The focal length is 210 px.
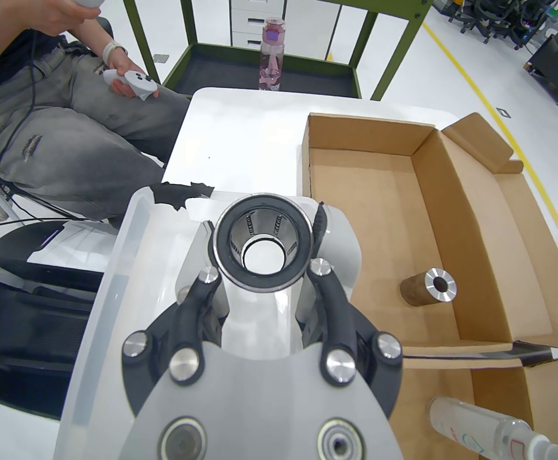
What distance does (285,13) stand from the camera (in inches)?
52.14

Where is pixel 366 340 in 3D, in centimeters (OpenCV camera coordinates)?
(3.4, 4.2, 7.2)

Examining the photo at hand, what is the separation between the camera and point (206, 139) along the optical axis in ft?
1.234

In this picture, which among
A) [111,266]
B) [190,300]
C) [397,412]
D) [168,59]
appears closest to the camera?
[190,300]

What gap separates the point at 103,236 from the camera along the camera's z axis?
1.755ft

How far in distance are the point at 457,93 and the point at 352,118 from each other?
86.38 inches

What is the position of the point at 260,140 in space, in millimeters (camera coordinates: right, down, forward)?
(-18, -151, 380)

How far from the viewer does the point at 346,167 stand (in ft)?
1.157

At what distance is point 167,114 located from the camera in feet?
1.729

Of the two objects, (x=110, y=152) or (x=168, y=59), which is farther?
(x=168, y=59)

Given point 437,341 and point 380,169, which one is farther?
point 380,169

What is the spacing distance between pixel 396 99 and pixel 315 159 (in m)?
1.682

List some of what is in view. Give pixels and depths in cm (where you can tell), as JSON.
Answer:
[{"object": "black torn strip", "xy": [174, 194], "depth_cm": 21.5}, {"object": "metal bearing sleeve", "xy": [280, 226]}, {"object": "metal cylinder", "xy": [430, 288], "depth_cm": 22.1}, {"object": "clear plastic bin", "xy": [125, 245]}, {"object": "pink bottle", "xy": [270, 56], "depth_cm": 62.9}, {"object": "white bottle", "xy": [480, 431]}]

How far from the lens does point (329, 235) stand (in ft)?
0.331

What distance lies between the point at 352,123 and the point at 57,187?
57.9cm

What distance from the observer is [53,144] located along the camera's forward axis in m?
0.376

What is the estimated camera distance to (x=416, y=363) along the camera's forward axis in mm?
177

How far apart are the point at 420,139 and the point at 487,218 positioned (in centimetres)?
16.0
